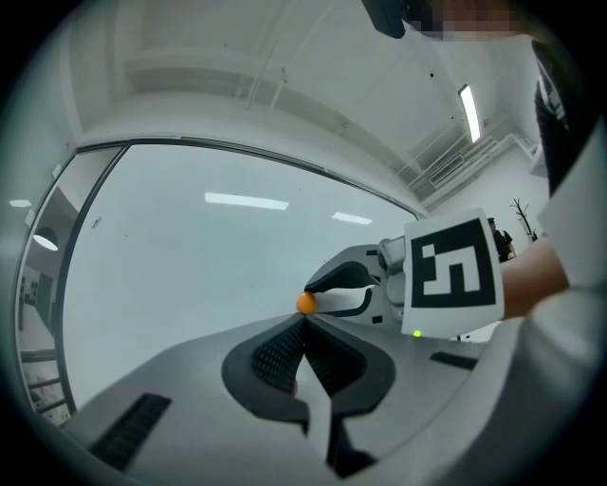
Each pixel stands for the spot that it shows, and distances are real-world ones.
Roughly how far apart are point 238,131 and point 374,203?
1157 millimetres

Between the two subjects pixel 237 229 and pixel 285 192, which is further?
pixel 285 192

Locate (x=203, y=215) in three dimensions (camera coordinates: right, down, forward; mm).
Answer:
(-147, -40, 183)

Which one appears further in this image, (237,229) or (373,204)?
(373,204)

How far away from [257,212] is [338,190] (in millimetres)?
253

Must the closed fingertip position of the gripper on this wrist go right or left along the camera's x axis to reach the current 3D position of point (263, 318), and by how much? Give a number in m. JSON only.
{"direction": "left", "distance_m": 0.060}

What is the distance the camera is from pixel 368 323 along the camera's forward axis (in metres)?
0.121

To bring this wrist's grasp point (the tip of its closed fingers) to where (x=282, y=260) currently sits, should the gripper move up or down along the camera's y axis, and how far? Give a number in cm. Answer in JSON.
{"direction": "up", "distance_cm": 2.7}

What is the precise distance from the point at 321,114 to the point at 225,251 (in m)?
2.380

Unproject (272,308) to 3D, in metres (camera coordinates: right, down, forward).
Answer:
(-0.041, 0.085, 0.176)

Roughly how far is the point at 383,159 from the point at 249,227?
326.4cm

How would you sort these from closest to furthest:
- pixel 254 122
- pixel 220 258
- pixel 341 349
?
1. pixel 341 349
2. pixel 220 258
3. pixel 254 122

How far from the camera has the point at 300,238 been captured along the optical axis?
247 millimetres

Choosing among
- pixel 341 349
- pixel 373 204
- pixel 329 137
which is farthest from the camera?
pixel 329 137

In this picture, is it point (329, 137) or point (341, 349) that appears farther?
point (329, 137)

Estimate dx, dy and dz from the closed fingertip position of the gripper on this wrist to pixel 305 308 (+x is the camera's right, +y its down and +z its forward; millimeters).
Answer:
(-6, 36, 74)

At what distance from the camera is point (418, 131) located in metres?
1.814

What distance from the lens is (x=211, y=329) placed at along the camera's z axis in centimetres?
13.2

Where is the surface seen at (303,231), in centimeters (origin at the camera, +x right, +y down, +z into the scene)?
(0.0, -2.2, 25.9)

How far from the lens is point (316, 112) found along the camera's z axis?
1593 mm

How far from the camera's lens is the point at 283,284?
19.8 cm

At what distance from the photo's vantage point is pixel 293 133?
1.298 m

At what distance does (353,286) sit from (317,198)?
0.209 metres

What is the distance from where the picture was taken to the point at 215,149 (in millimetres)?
246

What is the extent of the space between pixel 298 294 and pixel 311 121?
2392 mm

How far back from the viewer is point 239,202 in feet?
0.724

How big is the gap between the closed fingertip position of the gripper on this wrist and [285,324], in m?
0.028
